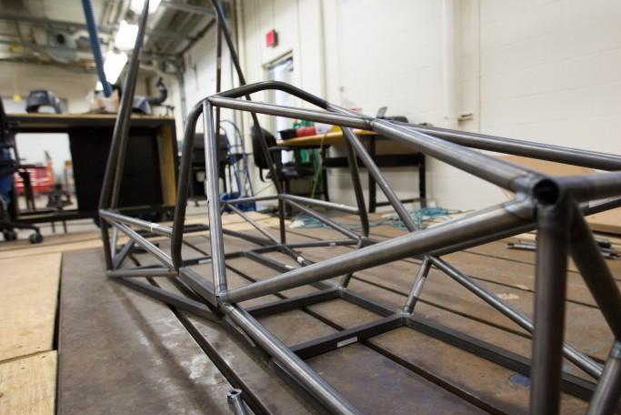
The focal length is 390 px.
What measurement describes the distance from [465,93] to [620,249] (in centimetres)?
165

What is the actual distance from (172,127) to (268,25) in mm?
2630

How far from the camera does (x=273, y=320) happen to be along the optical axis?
39.2 inches

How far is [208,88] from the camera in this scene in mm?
7727

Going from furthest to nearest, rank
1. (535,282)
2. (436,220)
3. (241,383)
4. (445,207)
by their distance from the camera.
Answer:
(445,207) → (436,220) → (241,383) → (535,282)

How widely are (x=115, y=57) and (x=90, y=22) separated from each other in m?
5.33

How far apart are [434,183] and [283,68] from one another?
10.2 feet

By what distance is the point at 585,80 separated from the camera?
6.67 ft

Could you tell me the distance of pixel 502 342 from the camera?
0.77 meters

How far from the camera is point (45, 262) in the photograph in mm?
2007

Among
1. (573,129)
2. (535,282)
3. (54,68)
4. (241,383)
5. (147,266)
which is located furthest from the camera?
(54,68)

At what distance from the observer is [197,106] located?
33.6 inches

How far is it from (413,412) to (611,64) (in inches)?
88.3

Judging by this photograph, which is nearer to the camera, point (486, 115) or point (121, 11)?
point (486, 115)

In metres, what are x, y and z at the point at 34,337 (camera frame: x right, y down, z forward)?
(-0.67, 0.32, 1.03)

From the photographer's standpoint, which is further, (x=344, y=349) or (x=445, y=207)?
(x=445, y=207)

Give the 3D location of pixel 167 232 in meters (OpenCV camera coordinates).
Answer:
(-0.35, 0.06, 1.00)

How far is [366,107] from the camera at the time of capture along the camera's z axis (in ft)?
12.2

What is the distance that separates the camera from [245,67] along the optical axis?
6.00 metres

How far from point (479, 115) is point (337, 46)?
193 centimetres

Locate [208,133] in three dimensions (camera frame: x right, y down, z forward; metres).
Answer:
(-0.20, -0.15, 0.82)

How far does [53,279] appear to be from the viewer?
5.37 ft

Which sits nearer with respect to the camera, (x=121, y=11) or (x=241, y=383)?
(x=241, y=383)
